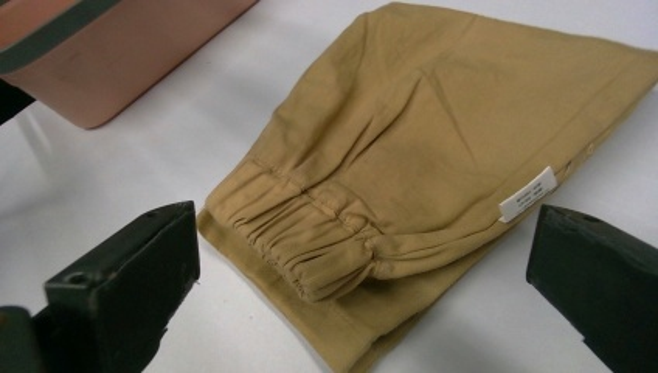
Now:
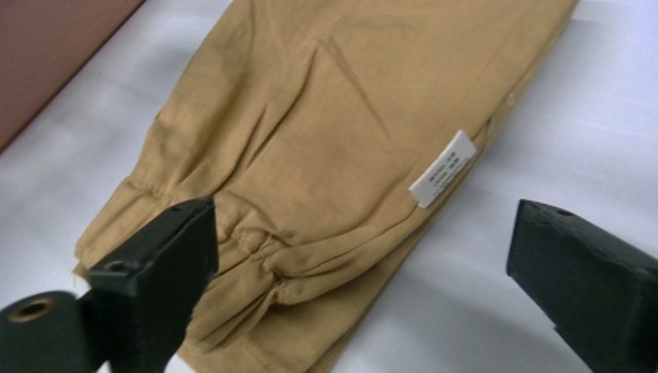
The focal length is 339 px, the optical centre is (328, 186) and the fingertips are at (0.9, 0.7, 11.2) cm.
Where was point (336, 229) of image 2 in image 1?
[425, 228]
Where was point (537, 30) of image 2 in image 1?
[621, 96]
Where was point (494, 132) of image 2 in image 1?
[570, 174]
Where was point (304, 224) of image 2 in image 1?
[400, 218]
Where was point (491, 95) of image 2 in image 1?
[574, 143]
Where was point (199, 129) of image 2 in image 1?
[314, 128]
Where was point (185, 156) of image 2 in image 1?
[301, 147]
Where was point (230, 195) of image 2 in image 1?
[338, 184]
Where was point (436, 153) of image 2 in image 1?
[524, 180]
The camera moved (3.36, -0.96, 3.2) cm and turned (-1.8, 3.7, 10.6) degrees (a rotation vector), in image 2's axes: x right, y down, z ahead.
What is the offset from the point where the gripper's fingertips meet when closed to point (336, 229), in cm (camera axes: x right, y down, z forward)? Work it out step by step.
In image 1: (425, 228)
Lens distortion: small
With the camera's turn undone = (425, 228) rotated by (1.8, -3.7, -10.6) degrees = (407, 200)
Shift in x = 407 − 336 = 71 px
Pixels from centre = 407 − 328 = 79 px
Depth = (focal length × move right − pixels from centre × move ahead) / shift = (339 × 3.36 − 79 × 3.2) / 71 = (1139.04 − 252.8) / 71 = 886.24 / 71 = 12.5 cm
Right of the camera = (x − centre x) × depth / focal length = (336 − 328) × 12.5 / 339 = 0.3 cm
Down from the camera = (y − centre y) × depth / focal length = (229 − 186) × 12.5 / 339 = 1.6 cm
Offset = (right, down, depth) − fingertips = (0.3, 1.6, 12.5) − (0.9, 0.7, 11.2) = (-0.6, 0.9, 1.3) cm
Between the fingers? maybe
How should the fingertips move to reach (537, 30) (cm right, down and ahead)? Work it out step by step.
In image 1: (621, 96)
Lens distortion: small
With the camera's turn undone = (621, 96) rotated by (1.8, -3.7, -10.6) degrees = (567, 41)
Shift in x = 567 − 537 = 30 px
Pixels from centre = 567 − 328 = 239 px
Depth = (focal length × move right − pixels from centre × move ahead) / shift = (339 × 3.36 − 239 × 3.2) / 30 = (1139.04 − 764.8) / 30 = 374.24 / 30 = 12.5 cm
Right of the camera = (x − centre x) × depth / focal length = (537 − 328) × 12.5 / 339 = 7.7 cm
Down from the camera = (y − centre y) × depth / focal length = (30 − 186) × 12.5 / 339 = -5.8 cm
Offset = (right, down, depth) − fingertips = (7.7, -5.8, 12.5) − (0.9, 0.7, 11.2) = (6.8, -6.5, 1.3) cm
Between the fingers? no
